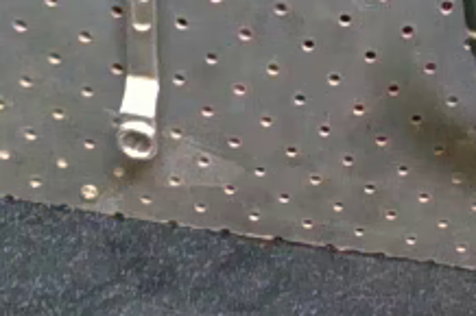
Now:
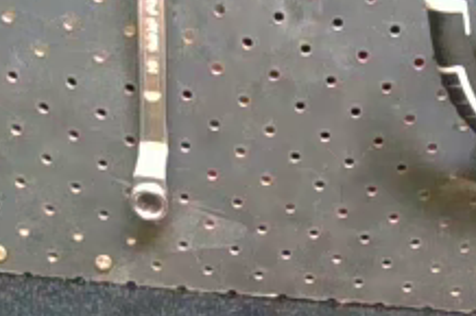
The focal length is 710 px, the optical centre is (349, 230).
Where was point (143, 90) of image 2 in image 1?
[131, 17]
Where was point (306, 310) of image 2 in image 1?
[302, 256]
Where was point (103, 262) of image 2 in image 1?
[89, 192]
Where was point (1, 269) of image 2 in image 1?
out of view
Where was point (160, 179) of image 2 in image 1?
[149, 118]
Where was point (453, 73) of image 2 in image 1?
out of view
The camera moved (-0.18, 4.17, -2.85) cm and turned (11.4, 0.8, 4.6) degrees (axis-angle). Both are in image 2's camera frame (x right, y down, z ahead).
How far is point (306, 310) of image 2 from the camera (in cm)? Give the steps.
Same point in image 1: (302, 256)
Lens distortion: small
Without the rotation = (302, 256) rotated by (-11.4, -0.8, -4.6) degrees = (299, 405)
Shift in y = 405 - 310 = 95 px
Pixels from centre = 405 - 230 = 175 px
Depth = (focal length × move down - pixels from centre × move ahead) / shift = (710 × 4.17 - 175 × (-2.85)) / 95 = (2960.7 - (-498.75)) / 95 = 3459.45 / 95 = 36.4 cm
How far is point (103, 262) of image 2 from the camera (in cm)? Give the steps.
Same point in image 1: (89, 192)
Lens distortion: small
Without the rotation = (89, 192) rotated by (-11.4, -0.8, -4.6) degrees = (78, 356)
Shift in y = 356 - 262 = 94 px
Pixels from centre = 356 - 230 = 126 px
Depth = (focal length × move down - pixels from centre × move ahead) / shift = (710 × 4.17 - 126 × (-2.85)) / 94 = (2960.7 - (-359.1)) / 94 = 3319.8 / 94 = 35.3 cm
